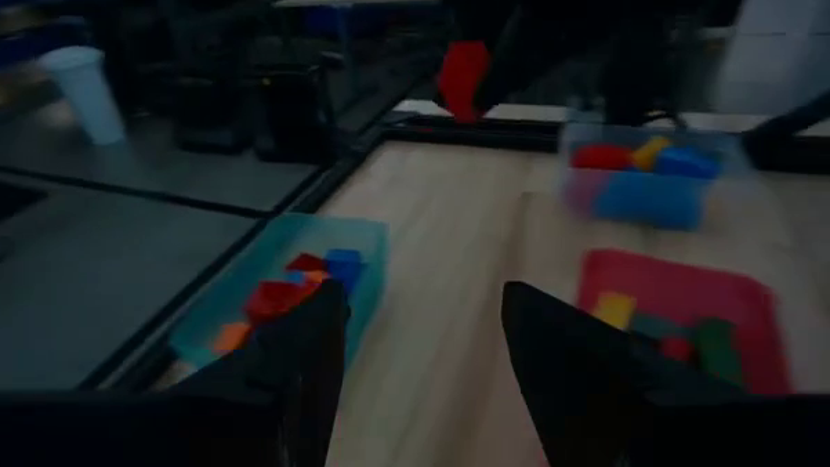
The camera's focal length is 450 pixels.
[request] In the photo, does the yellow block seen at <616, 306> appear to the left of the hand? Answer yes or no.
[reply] no
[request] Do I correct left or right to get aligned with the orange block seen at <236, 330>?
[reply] left
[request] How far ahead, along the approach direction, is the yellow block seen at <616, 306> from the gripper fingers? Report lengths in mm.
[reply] 218 millimeters
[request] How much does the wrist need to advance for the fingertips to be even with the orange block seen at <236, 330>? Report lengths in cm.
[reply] 23.3 centimeters
